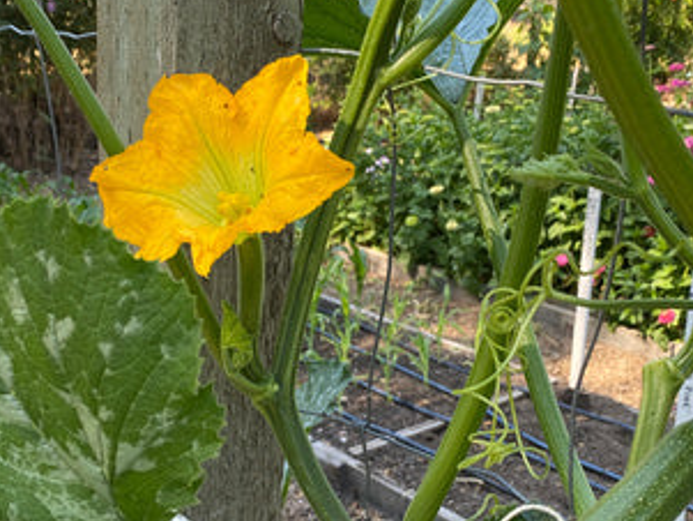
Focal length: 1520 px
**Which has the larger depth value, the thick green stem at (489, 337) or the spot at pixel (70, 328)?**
The thick green stem at (489, 337)

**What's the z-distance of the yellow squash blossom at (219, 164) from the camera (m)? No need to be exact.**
About 0.72 metres

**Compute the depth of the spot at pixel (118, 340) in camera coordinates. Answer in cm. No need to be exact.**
About 66 centimetres

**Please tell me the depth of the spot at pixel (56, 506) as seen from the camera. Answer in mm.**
About 682 millimetres

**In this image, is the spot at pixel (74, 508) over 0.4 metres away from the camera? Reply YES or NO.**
YES

